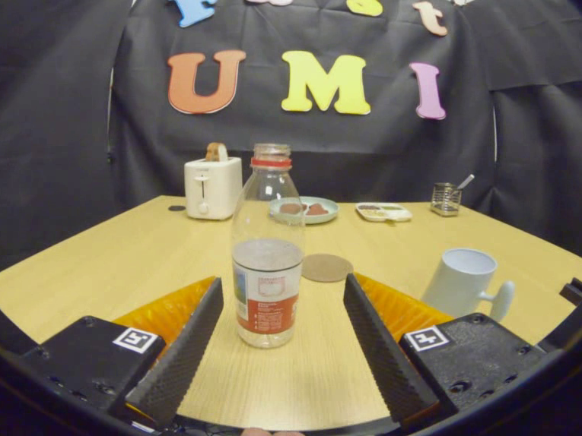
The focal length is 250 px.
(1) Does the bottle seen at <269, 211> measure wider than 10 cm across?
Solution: No
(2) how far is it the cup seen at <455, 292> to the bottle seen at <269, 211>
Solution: About 22.9 cm
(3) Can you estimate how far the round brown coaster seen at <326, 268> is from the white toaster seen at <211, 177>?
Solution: About 36.4 cm
